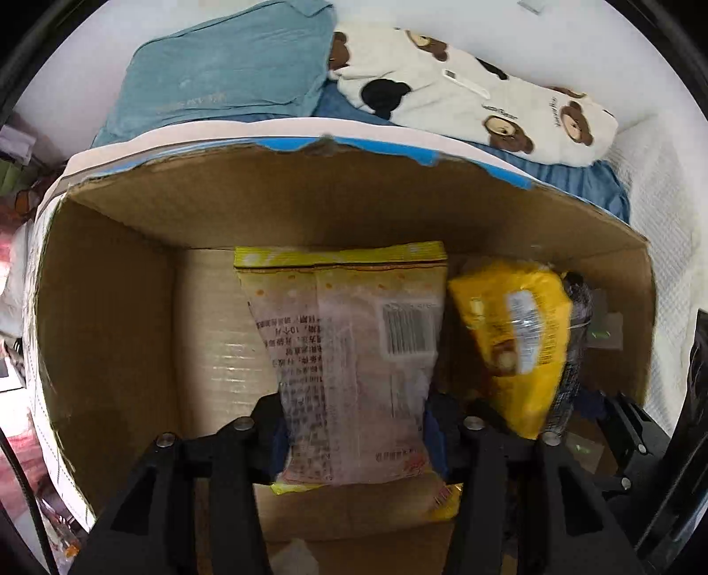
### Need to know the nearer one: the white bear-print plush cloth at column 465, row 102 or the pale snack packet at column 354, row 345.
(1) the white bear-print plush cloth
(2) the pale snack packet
2

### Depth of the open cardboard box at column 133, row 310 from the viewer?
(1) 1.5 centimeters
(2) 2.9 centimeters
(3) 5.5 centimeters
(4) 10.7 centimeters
4

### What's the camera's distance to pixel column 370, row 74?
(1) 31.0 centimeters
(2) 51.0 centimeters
2

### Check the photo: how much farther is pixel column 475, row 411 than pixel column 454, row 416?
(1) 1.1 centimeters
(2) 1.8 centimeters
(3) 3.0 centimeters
3

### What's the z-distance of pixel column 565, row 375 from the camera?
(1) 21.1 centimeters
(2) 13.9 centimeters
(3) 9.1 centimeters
2

